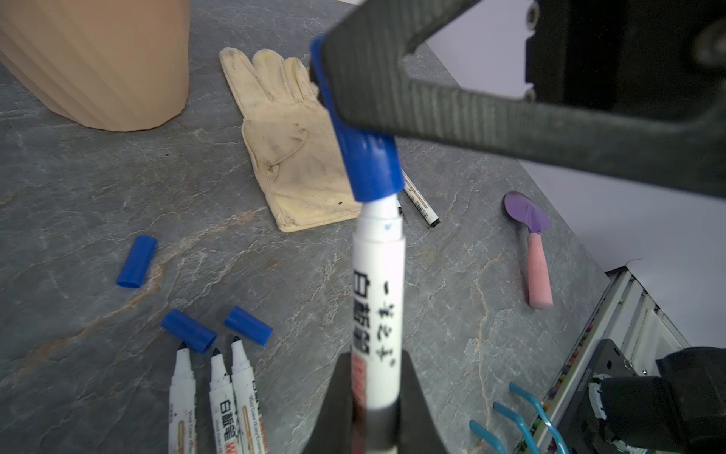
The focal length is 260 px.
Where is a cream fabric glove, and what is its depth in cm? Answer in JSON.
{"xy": [288, 134], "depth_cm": 29.3}
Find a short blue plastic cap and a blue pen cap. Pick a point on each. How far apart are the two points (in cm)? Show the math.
Short blue plastic cap: pixel (134, 268), depth: about 17.8 cm
Blue pen cap: pixel (177, 324), depth: about 17.5 cm
Offset across the image: about 4.8 cm
Depth offset = 17.8 - 17.5 = 0.3 cm
Total distance = sqrt(offset across the image^2 + depth offset^2) = sqrt(4.8^2 + 0.3^2) = 4.8 cm
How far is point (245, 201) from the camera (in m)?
0.245
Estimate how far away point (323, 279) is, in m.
0.240
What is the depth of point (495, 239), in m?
0.374
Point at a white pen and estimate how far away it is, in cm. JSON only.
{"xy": [182, 390], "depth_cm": 16.0}
